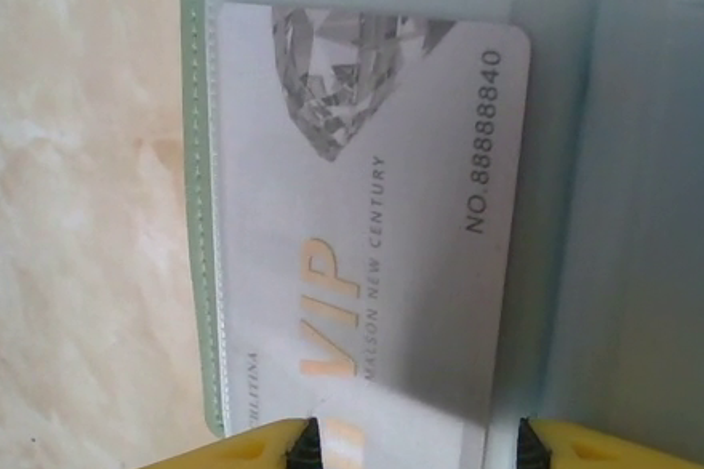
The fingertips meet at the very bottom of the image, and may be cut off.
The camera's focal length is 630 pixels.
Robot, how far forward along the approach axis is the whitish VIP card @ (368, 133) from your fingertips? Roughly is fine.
Around 2 centimeters.
